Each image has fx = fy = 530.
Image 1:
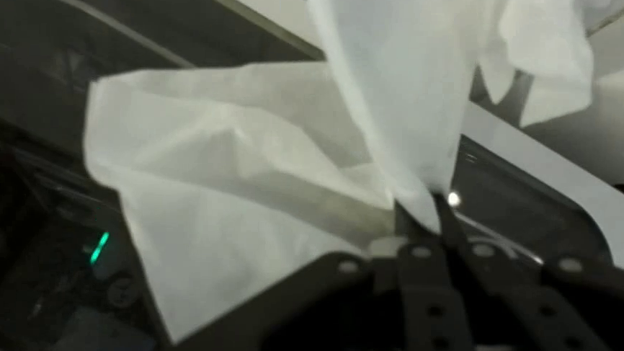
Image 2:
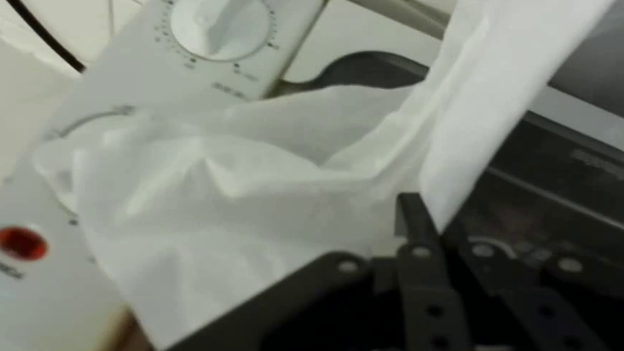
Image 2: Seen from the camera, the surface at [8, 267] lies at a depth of 16.0 centimetres.
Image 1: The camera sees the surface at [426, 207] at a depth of 15.2 centimetres.
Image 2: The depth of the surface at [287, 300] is 10.8 centimetres.
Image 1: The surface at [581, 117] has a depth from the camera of 22.9 centimetres.
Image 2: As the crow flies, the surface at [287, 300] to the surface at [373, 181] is 7.1 centimetres.
